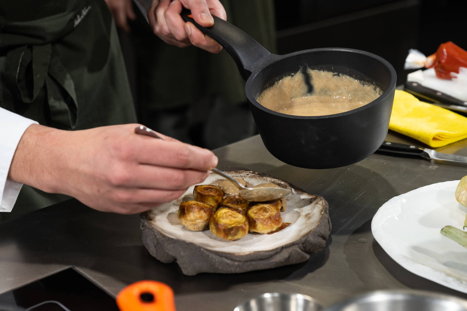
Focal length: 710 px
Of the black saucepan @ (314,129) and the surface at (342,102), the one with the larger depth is the surface at (342,102).
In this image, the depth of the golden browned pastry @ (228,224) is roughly 26.5 in.
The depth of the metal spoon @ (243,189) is 28.1 in.
